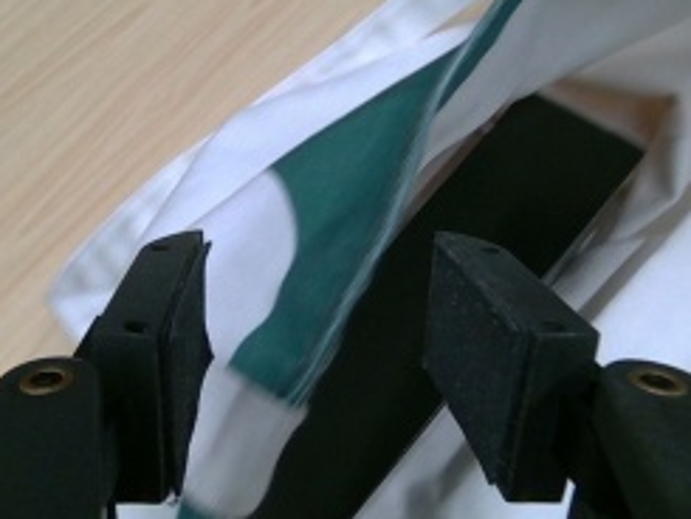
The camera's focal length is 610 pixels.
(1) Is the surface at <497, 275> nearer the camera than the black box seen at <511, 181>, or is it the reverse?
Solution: Should be the surface at <497, 275>.
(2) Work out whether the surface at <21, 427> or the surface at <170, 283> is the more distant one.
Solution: The surface at <170, 283> is more distant.
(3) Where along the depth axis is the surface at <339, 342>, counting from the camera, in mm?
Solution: 204 mm, roughly.
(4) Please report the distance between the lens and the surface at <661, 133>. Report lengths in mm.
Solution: It's roughly 257 mm from the lens.
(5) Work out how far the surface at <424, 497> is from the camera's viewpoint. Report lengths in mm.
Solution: Close to 229 mm.
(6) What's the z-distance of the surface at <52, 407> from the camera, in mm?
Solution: It's about 65 mm away.
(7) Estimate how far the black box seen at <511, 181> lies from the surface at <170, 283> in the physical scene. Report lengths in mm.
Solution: Best guess: 160 mm.
